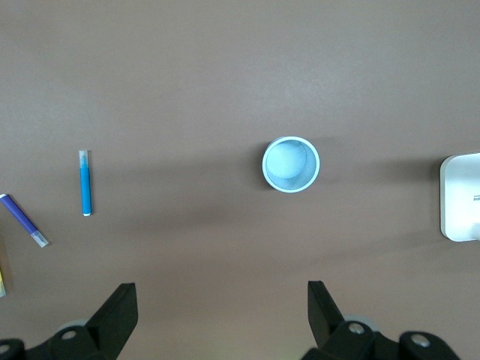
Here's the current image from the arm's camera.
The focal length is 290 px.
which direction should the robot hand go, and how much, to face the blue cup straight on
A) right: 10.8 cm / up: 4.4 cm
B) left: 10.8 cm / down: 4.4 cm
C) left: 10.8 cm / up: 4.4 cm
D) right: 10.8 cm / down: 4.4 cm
A
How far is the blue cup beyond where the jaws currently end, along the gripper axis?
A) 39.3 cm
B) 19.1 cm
A
